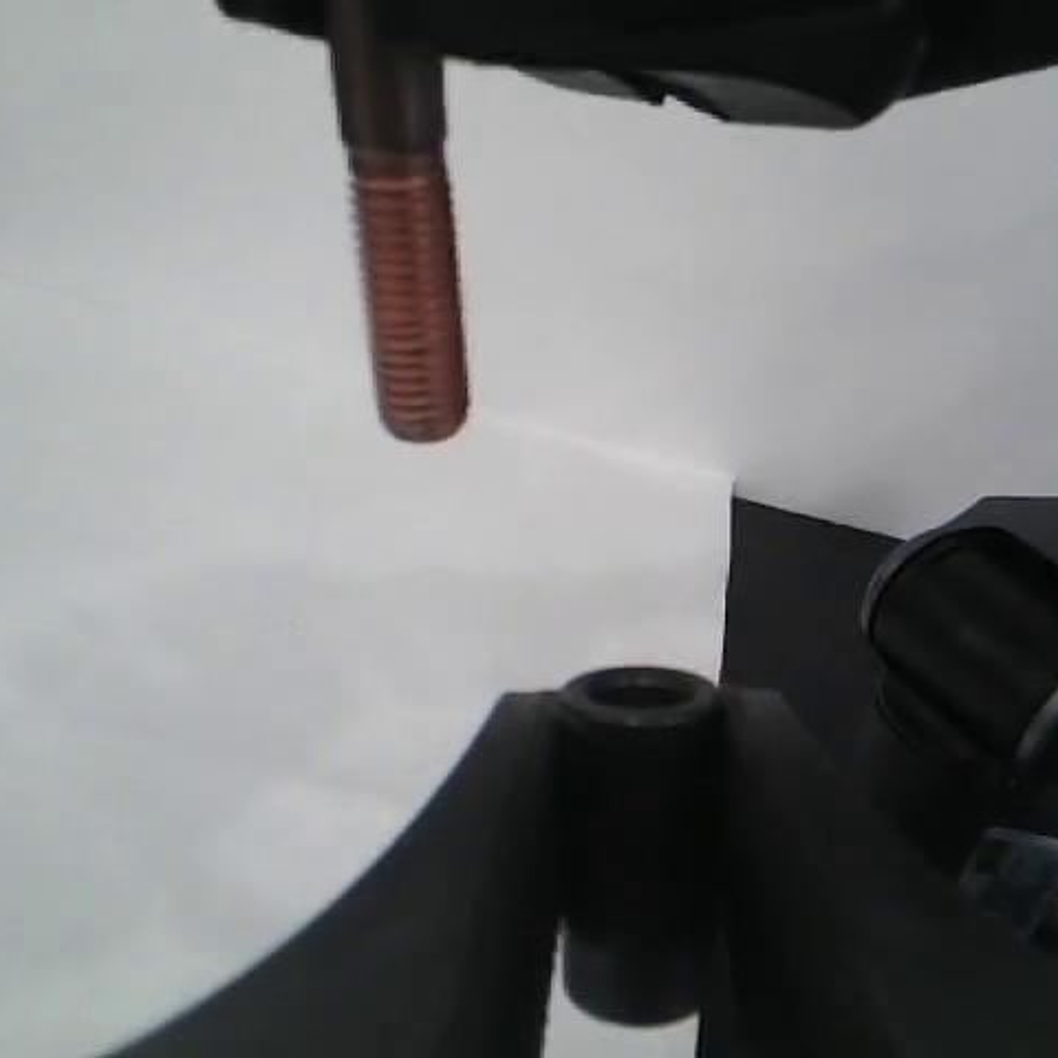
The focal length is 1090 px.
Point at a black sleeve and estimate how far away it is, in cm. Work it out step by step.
Position in the image: (635, 862)
Edges: (565, 846), (717, 846)
Size in pixels = 717 − 565 = 152 px
Physical size ≈ 1.5 cm
Depth = focal length × physical size ÷ size in pixels = 1090 × 1.5 ÷ 152 = 10.8 cm
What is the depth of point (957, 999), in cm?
6.4
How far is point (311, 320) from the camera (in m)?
0.744
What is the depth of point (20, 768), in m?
0.429
